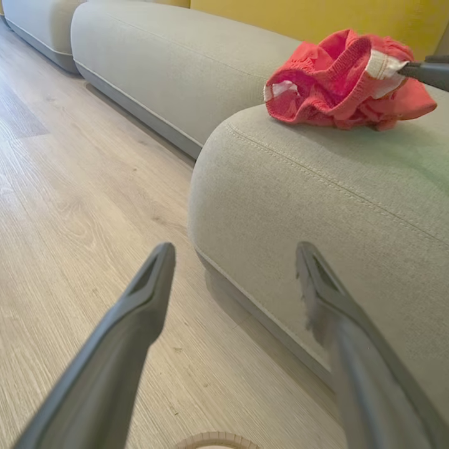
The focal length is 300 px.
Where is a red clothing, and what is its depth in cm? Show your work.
Location: (335, 88)
Opposite edges: (349, 128), (351, 30)
Size in pixels = sqrt((351 - 349)**2 + (128 - 30)**2) = 98 px
True size ~ 11.1 cm
Depth = focal length * true size / size in pixels = 300 * 11.1 / 98 = 34.0 cm
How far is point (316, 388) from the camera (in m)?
0.492
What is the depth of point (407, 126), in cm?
42.5
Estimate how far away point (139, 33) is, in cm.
94.9
